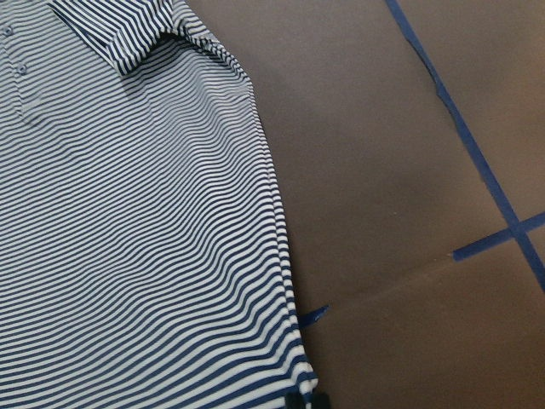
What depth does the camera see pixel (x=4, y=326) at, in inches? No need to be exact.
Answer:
14 in
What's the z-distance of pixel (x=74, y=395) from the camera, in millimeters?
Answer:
321 mm
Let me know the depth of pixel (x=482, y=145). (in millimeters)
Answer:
352 mm
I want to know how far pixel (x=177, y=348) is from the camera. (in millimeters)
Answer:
303 mm
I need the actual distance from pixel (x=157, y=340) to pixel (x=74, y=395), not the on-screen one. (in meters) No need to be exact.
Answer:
0.08 m
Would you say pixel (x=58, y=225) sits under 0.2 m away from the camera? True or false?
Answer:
false
